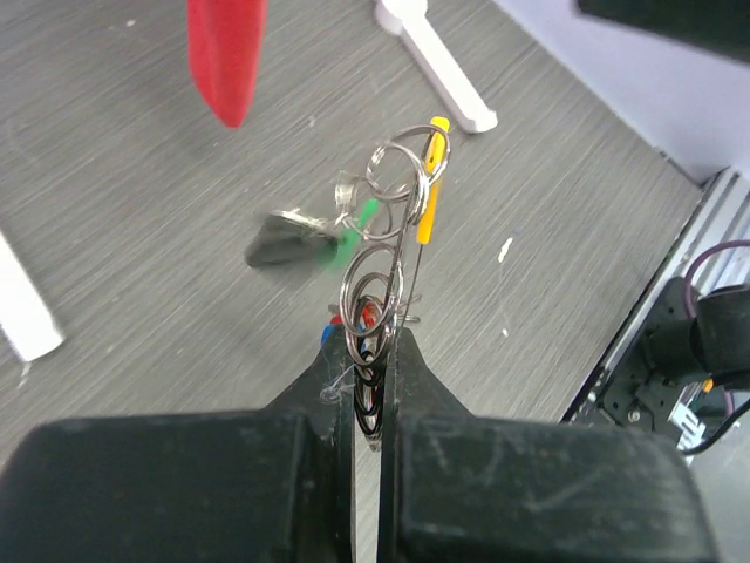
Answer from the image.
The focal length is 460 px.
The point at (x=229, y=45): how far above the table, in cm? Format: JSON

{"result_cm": 19.8}

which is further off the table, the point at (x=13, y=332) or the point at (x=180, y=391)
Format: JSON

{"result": "point at (x=13, y=332)"}

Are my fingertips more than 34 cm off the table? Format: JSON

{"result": false}

